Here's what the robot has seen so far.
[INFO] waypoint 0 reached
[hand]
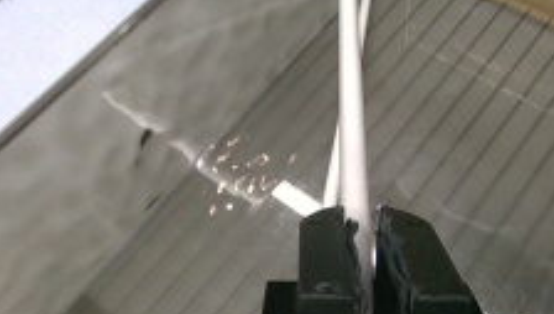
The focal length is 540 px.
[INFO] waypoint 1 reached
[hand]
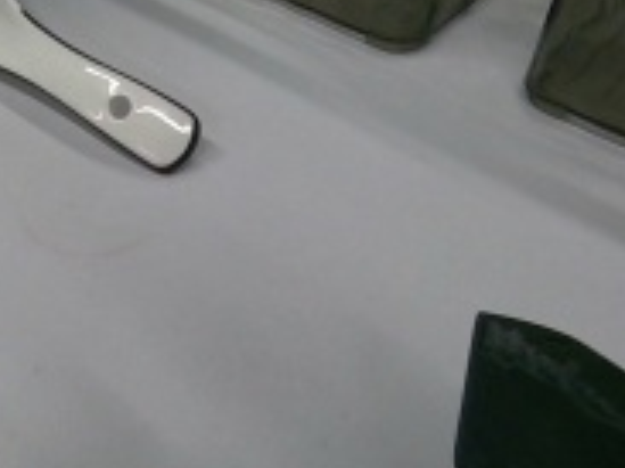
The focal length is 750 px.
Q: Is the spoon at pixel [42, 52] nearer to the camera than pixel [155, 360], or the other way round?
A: pixel [155, 360]
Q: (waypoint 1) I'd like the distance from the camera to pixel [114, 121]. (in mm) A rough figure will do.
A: 195
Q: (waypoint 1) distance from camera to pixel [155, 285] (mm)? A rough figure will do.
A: 164
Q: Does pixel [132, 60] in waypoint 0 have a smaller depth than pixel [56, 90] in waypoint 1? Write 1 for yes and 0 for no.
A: 1
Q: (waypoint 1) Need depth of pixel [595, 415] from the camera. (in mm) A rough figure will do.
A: 77
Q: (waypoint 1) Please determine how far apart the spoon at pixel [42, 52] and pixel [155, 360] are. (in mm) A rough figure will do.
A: 107
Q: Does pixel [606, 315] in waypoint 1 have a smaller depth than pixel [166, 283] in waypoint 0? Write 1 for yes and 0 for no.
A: 1
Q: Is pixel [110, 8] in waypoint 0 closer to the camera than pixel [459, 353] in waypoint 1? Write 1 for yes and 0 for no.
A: 0
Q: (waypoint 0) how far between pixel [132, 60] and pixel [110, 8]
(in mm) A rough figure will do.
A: 120
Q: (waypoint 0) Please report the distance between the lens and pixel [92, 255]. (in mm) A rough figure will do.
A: 198
